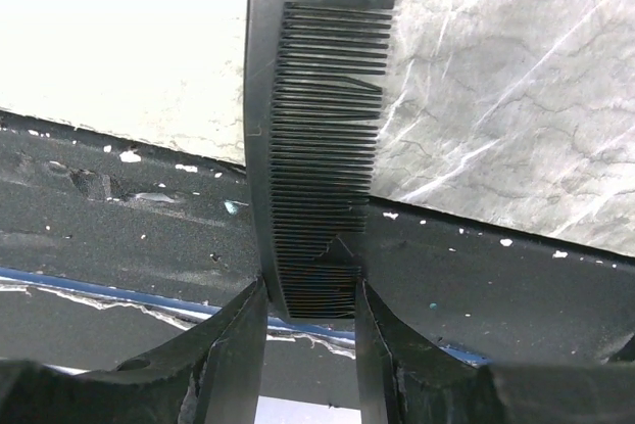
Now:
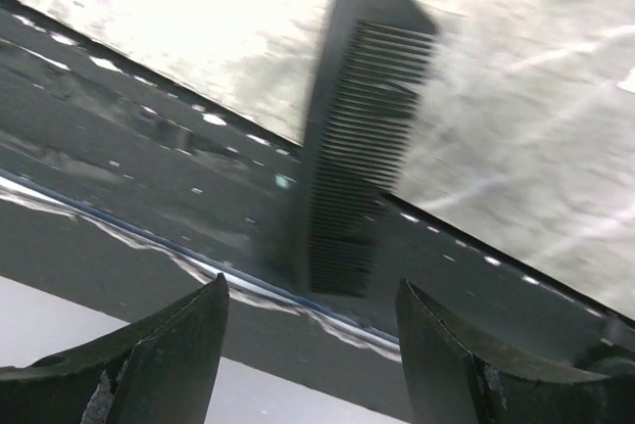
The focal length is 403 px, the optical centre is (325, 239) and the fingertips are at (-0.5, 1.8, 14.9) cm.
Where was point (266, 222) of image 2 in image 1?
[230, 253]
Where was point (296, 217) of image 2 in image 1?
[260, 240]
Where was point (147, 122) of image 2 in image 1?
[62, 177]
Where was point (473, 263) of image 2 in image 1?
[484, 249]
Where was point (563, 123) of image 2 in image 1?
[559, 56]
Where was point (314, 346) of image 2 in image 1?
[326, 368]
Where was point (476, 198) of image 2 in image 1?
[467, 176]
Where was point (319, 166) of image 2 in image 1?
[270, 182]
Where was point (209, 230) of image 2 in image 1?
[173, 273]
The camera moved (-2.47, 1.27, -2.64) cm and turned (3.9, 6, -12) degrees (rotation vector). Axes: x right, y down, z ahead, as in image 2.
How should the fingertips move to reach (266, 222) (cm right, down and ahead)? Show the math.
In image 1: (230, 253)
Lens distortion: small
Without the rotation = (230, 253) rotated by (-3.9, -6, 12) degrees = (180, 256)
Disparity in x = 180 - 266 = -86 px
Pixels from centre = 180 - 325 = -145 px
Depth = (focal length * move right - pixels from centre * move ahead) / disparity = (403 * (-2.47) - (-145) * (-2.64)) / (-86) = (-995.41 - 382.8) / (-86) = -1378.21 / (-86) = 16.0 cm
Right of the camera = (x - centre x) * depth / focal length = (266 - 325) * 16.0 / 403 = -2.3 cm
Down from the camera = (y - centre y) * depth / focal length = (222 - 239) * 16.0 / 403 = -0.7 cm
From the fingertips = (right, down, depth) - fingertips = (-2.3, -0.7, 16.0) - (-0.5, 1.8, 14.9) = (-1.8, -2.5, 1.1) cm
If I closed now, would that point be between the fingertips? no
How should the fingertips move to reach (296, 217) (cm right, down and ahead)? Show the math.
In image 1: (260, 240)
Lens distortion: small
Without the rotation = (260, 240) rotated by (-3.9, -6, 12) degrees = (214, 249)
Disparity in x = 214 - 296 = -82 px
Pixels from centre = 214 - 325 = -111 px
Depth = (focal length * move right - pixels from centre * move ahead) / disparity = (403 * (-2.47) - (-111) * (-2.64)) / (-82) = (-995.41 - 293.04) / (-82) = -1288.45 / (-82) = 15.7 cm
Right of the camera = (x - centre x) * depth / focal length = (296 - 325) * 15.7 / 403 = -1.1 cm
Down from the camera = (y - centre y) * depth / focal length = (217 - 239) * 15.7 / 403 = -0.9 cm
From the fingertips = (right, down, depth) - fingertips = (-1.1, -0.9, 15.7) - (-0.5, 1.8, 14.9) = (-0.6, -2.7, 0.8) cm
If I closed now, would that point be between the fingertips? no
